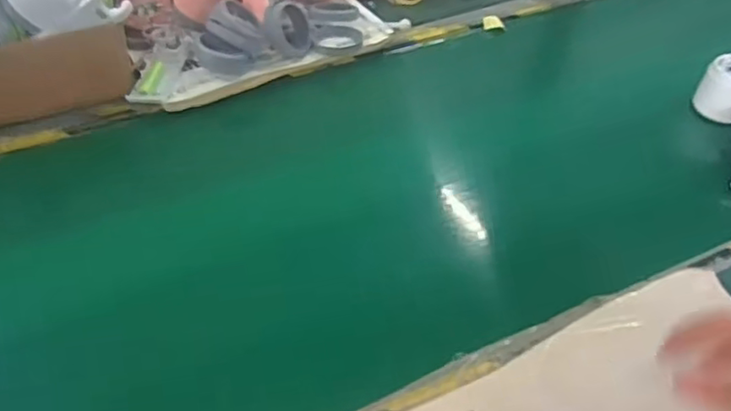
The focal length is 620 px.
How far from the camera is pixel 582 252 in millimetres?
857

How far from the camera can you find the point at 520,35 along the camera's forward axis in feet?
2.801

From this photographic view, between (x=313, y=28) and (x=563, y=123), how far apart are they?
1.492 feet

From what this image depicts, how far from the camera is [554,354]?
45.4cm

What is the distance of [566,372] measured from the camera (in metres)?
0.447

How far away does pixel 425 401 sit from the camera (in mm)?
425

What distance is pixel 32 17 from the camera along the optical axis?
22.92 inches

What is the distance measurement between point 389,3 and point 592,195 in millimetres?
377

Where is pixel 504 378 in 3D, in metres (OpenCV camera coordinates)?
(0.098, 0.124, 0.436)

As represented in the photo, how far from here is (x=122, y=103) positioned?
645 millimetres

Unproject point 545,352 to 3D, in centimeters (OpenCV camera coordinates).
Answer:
(13.1, 10.9, 45.3)

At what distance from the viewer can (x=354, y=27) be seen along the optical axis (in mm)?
764

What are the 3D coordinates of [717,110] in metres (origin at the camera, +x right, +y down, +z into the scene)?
(0.377, -0.099, 0.703)

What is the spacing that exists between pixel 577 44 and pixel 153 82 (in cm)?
63.2

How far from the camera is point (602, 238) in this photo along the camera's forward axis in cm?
85.5
